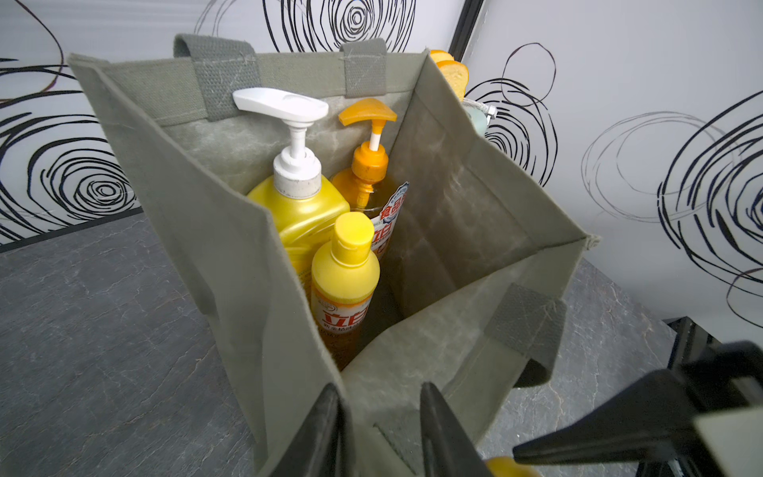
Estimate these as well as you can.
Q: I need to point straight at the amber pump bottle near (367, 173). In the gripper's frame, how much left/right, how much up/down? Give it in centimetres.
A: In the gripper's frame, pointing the fingers straight at the amber pump bottle near (367, 173) calls for a shift of 1.1 cm to the left and 2.4 cm up.
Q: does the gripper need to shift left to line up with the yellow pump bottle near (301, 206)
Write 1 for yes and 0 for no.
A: 1
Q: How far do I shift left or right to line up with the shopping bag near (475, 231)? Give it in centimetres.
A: Close to 8.5 cm to the right.
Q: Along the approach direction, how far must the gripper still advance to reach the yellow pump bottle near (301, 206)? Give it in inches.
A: About 5.3 in.
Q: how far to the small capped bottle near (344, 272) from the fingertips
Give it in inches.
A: It measures 4.1 in.
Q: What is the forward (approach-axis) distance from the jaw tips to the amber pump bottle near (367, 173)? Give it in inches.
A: The amber pump bottle near (367, 173): 7.9 in.
